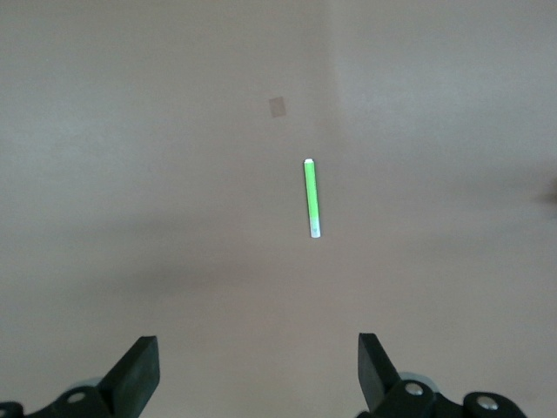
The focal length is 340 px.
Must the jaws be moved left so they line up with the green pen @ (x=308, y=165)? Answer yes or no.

no

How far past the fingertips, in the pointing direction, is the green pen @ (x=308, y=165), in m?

0.402 metres

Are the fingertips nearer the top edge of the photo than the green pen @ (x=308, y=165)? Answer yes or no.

no

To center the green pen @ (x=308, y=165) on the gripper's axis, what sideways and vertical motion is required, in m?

0.054 metres to the right, 0.106 metres up

